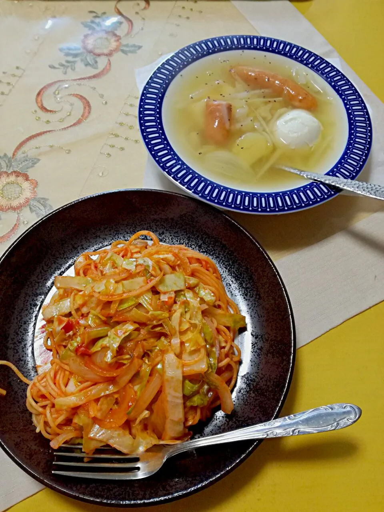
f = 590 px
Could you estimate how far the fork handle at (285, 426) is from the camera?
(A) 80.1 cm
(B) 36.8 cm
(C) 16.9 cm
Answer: (B)
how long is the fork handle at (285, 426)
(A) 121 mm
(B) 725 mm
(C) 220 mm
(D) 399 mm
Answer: (A)
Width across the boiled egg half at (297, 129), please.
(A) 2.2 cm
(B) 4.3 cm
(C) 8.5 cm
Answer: (B)
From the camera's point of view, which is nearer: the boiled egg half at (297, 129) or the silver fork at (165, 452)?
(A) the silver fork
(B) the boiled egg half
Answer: (A)
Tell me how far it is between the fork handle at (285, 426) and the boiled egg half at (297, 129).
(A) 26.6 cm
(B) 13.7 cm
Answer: (A)
